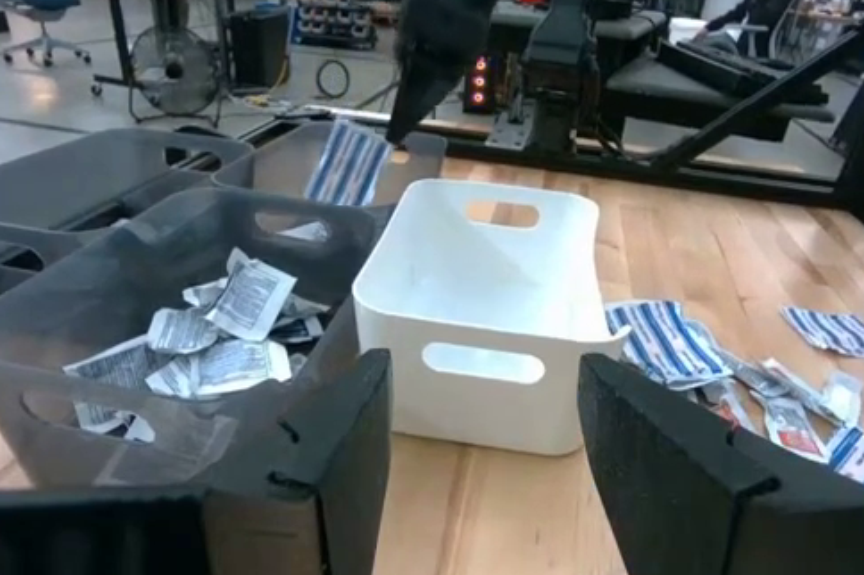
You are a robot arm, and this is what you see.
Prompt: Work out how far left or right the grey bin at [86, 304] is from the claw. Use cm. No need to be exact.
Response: left by 21 centimetres

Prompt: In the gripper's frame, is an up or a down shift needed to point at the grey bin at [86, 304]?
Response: down

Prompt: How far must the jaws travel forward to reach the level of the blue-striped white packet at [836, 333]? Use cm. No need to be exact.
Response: 30 centimetres

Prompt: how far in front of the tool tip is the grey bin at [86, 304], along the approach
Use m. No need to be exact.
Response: 0.20 metres

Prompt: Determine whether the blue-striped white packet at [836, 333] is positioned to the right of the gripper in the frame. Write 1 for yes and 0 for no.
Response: 1

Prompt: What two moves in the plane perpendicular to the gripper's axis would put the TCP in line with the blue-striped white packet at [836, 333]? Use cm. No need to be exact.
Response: right by 29 centimetres and down by 14 centimetres

